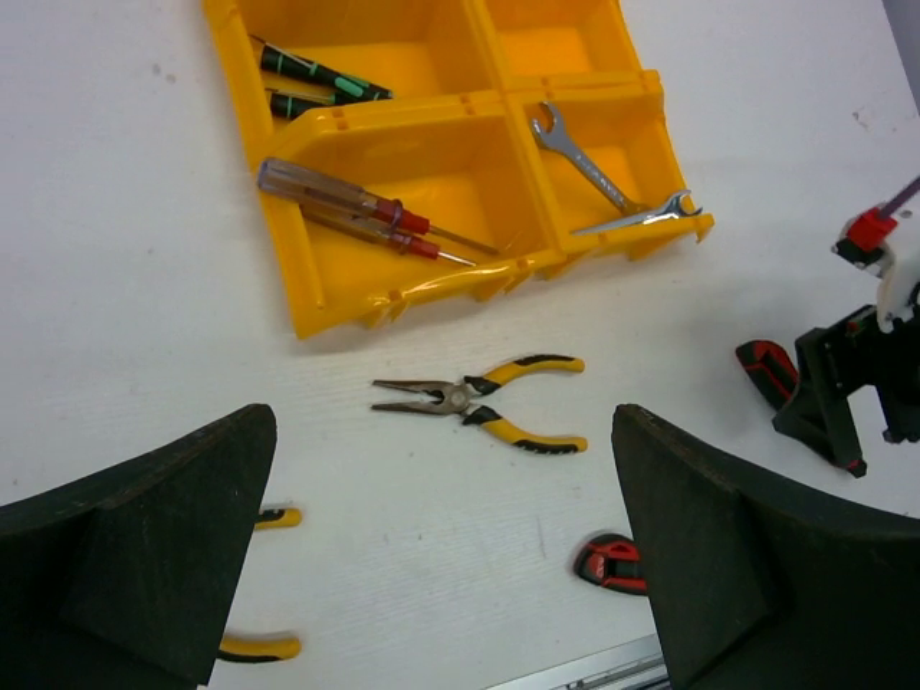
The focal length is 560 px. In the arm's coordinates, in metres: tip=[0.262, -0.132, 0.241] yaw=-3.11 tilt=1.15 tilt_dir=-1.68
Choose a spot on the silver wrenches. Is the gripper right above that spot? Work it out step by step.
Silver wrenches: at (582, 160)
Going straight down, the gripper lands at: (347, 462)
Error right in the image ≈ 0.157 m
Error up in the image ≈ 0.220 m
Image right, in the arm's axes = (cos(yaw), sin(yaw)) = (cos(-3.11), sin(-3.11)) = (-1.000, -0.032)
Image up, in the arm's axes = (-sin(yaw), cos(yaw)) = (0.032, -1.000)
Move = error right * image right + error up * image up = 0.157 * (-1.000, -0.032) + 0.220 * (0.032, -1.000) = (-0.150, -0.225) m
Goal = tip + move = (0.262, -0.132) + (-0.150, -0.225) = (0.112, -0.357) m
Length of the move = sqrt((-0.150)^2 + (-0.225)^2) = 0.270 m
Lined up (within 0.02 m)? 0.270 >= 0.02, so no
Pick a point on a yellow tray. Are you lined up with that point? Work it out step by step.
Yellow tray: at (433, 121)
Going straight down, the gripper lands at: (347, 462)
Error right in the image ≈ 0.037 m
Error up in the image ≈ 0.214 m
Image right, in the arm's axes = (cos(yaw), sin(yaw)) = (cos(-3.11), sin(-3.11)) = (-1.000, -0.032)
Image up, in the arm's axes = (-sin(yaw), cos(yaw)) = (0.032, -1.000)
Move = error right * image right + error up * image up = 0.037 * (-1.000, -0.032) + 0.214 * (0.032, -1.000) = (-0.030, -0.215) m
Goal = tip + move = (0.262, -0.132) + (-0.030, -0.215) = (0.232, -0.347) m
Length of the move = sqrt((-0.030)^2 + (-0.215)^2) = 0.217 m
Lined up (within 0.02 m)? 0.217 >= 0.02, so no
